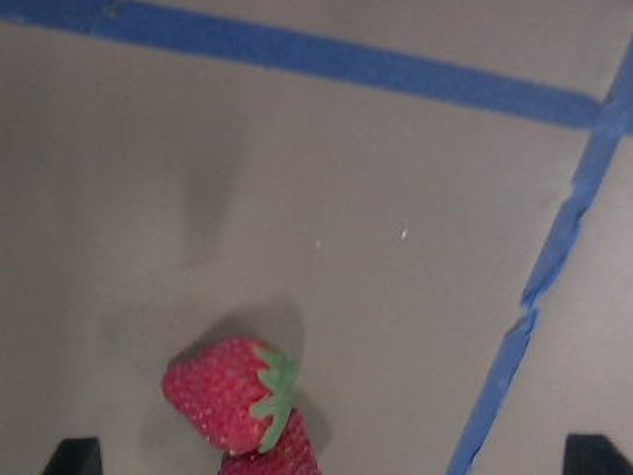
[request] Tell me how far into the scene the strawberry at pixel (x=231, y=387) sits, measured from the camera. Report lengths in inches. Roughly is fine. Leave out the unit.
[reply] 8
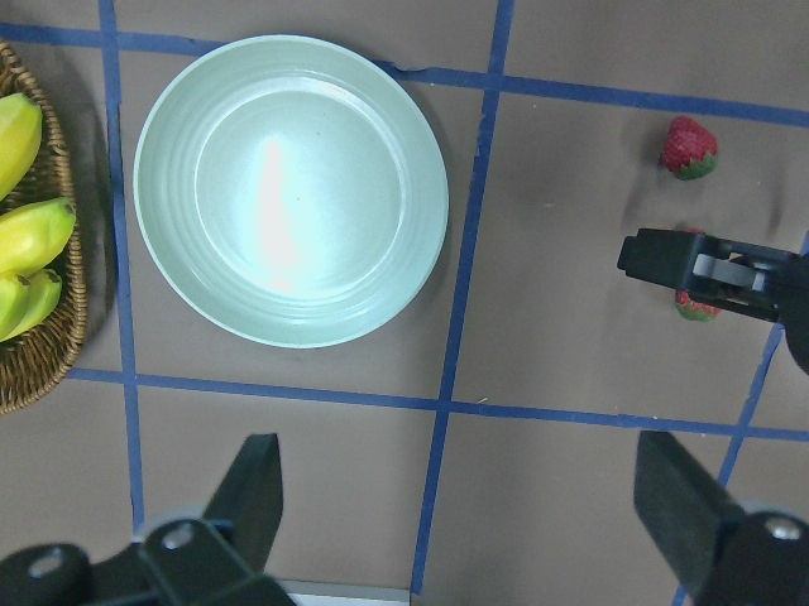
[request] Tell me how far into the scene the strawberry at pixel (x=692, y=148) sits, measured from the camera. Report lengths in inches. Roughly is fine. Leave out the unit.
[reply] 14
